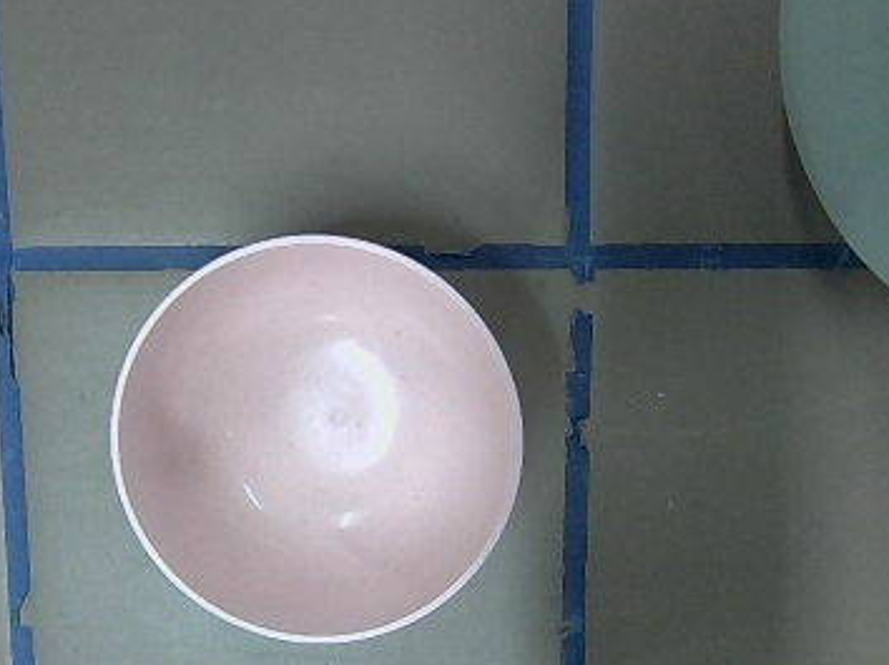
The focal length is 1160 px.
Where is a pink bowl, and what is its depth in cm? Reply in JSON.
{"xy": [317, 420], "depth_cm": 47.8}
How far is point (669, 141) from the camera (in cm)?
46.0
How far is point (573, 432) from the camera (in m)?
0.481
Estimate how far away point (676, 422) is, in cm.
47.8
